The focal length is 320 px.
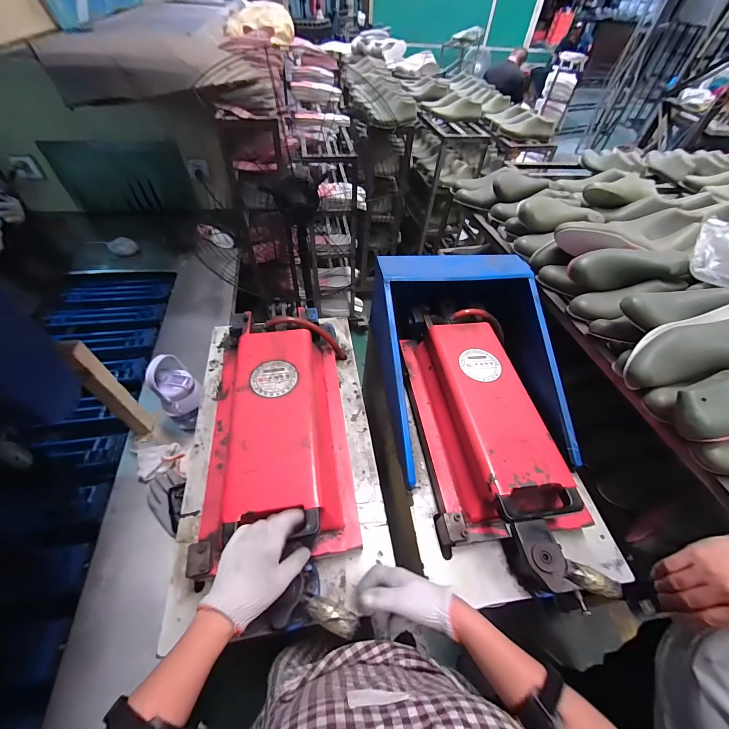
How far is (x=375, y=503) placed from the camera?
66.2cm

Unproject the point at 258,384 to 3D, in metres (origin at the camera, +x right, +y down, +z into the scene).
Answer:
(-0.220, 0.041, 0.668)

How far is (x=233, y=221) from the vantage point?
1.549 metres

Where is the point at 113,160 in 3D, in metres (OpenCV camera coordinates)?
(-1.161, -0.946, 1.488)

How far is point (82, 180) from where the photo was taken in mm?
1506

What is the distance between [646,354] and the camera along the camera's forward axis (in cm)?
60.2

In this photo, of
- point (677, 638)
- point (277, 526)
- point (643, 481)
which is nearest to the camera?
point (277, 526)

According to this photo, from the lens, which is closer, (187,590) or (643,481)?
(187,590)

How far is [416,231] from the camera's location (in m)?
2.278

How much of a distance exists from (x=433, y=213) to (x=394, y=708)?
2082mm

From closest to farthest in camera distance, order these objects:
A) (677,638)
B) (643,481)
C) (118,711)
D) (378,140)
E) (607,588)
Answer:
(118,711) → (607,588) → (677,638) → (643,481) → (378,140)

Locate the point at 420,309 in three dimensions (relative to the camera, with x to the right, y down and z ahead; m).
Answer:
(0.155, -0.152, 0.891)

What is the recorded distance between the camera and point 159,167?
4.997ft

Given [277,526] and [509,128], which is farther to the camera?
[509,128]

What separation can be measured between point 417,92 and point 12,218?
2.203m

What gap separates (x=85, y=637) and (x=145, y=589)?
108 mm

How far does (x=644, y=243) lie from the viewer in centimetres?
87.7

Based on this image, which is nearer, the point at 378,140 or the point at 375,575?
the point at 375,575

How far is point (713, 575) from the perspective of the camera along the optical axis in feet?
1.383

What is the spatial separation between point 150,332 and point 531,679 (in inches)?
52.24

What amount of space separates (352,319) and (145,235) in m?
1.194

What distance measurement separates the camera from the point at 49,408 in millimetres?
595

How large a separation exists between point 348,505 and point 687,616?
51.2 cm
